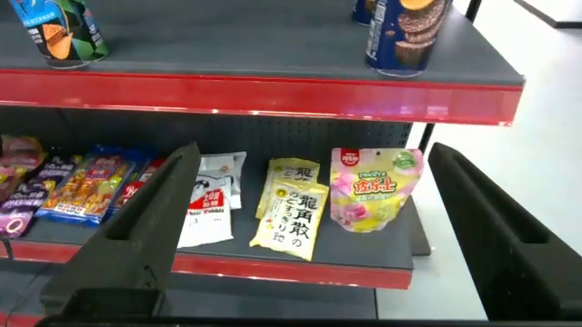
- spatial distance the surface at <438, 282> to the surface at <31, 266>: 146.6 cm
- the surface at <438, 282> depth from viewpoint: 112.4 cm
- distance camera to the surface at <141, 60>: 34.0 cm
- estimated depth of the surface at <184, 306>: 96.3 cm
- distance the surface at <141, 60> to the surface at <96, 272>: 33.3 cm
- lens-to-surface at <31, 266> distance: 105.2 cm
